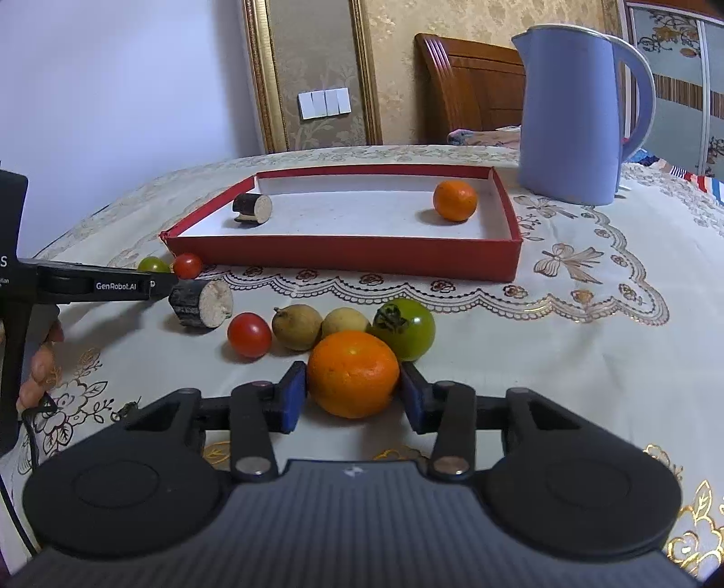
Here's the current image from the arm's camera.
direct distance the dimpled orange mandarin at x=353, y=374–the shallow red cardboard tray at x=343, y=260 = 144 millimetres
the shallow red cardboard tray at x=343, y=260/the dimpled orange mandarin at x=353, y=374 farther from lens = the shallow red cardboard tray
nearer of the point at x=235, y=340 and the point at x=582, y=40 = the point at x=235, y=340
the point at x=294, y=135 rearward offset from the point at x=604, y=203 = 662 millimetres
